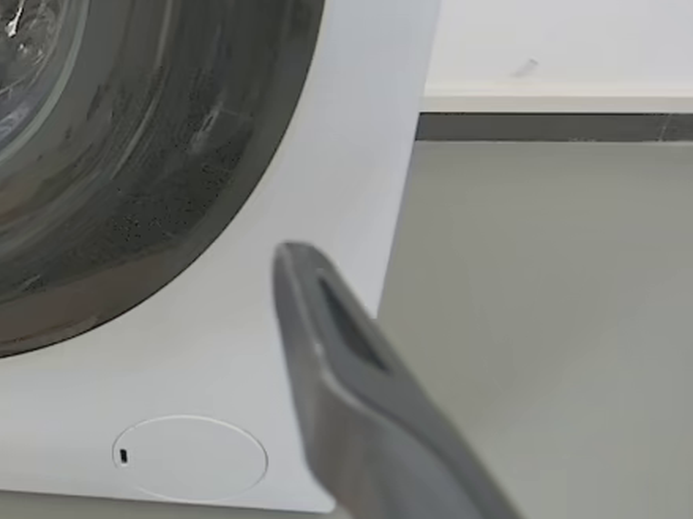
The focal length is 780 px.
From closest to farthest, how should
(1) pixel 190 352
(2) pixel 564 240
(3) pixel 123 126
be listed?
(3) pixel 123 126
(1) pixel 190 352
(2) pixel 564 240

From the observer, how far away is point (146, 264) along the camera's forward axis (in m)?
0.395

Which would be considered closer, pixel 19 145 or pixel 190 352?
pixel 19 145

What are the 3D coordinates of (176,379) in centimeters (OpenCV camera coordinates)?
(-11.4, 8.3, 53.0)

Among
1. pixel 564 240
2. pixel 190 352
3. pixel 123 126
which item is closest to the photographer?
pixel 123 126

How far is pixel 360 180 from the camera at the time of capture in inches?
17.09

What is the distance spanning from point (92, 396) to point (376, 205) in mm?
248

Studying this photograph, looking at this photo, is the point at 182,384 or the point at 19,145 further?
the point at 182,384

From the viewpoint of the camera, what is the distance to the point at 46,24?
37.1cm

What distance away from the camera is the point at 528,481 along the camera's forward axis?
72.4cm

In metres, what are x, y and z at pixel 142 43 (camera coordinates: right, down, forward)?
(-0.088, -0.097, 0.336)

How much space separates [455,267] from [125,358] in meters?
0.500

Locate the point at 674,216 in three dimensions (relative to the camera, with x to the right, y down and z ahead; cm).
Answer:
(36.4, -5.2, 104.7)

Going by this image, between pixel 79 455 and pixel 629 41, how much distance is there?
86.2cm

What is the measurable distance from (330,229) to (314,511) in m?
0.309

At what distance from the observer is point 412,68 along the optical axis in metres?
0.393

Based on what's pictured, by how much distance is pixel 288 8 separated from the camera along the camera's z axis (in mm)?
316

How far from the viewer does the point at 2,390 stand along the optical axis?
52.4cm

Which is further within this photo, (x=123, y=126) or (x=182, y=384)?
(x=182, y=384)

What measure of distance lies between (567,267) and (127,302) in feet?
2.125

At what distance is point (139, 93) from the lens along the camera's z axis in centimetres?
35.1

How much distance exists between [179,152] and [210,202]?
0.029m

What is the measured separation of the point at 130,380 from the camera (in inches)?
20.81
